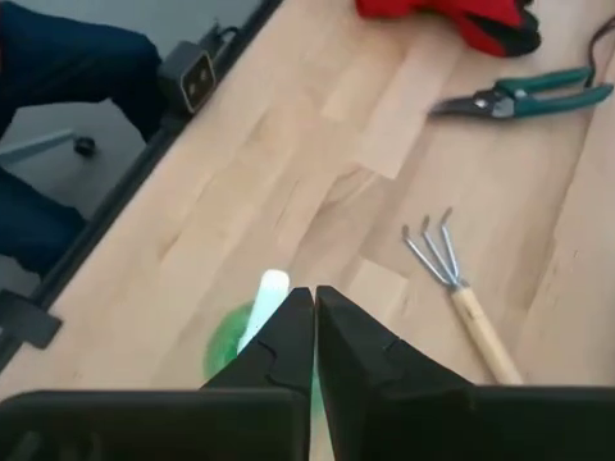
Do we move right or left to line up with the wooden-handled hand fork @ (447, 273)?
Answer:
right
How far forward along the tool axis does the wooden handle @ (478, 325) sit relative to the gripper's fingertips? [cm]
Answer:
16.7 cm
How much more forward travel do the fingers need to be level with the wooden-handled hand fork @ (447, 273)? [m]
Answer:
0.207 m
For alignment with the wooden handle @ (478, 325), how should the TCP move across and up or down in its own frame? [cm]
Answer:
14.1 cm to the right; 11.7 cm down
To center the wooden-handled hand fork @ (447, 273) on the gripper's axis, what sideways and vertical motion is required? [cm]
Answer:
13.0 cm to the right; 9.3 cm down
